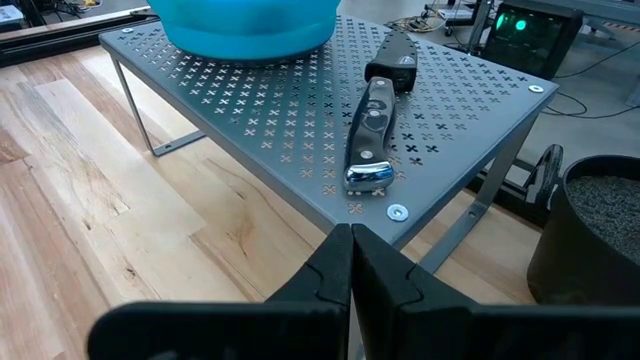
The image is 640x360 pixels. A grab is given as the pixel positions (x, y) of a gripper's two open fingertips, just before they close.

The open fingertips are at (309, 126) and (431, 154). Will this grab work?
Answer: Yes

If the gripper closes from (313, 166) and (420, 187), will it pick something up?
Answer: Yes

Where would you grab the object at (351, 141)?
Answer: [[331, 127], [413, 137]]

